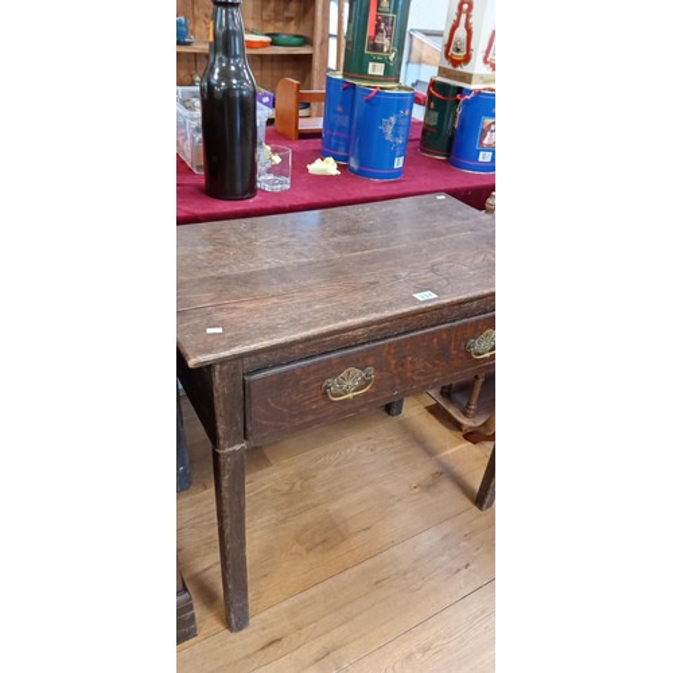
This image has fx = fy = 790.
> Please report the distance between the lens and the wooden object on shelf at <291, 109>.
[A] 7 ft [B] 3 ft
A
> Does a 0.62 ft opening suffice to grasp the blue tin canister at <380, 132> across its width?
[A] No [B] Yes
B
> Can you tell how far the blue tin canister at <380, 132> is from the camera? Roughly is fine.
6 ft
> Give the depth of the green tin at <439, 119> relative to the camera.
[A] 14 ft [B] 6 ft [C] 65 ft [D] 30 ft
B
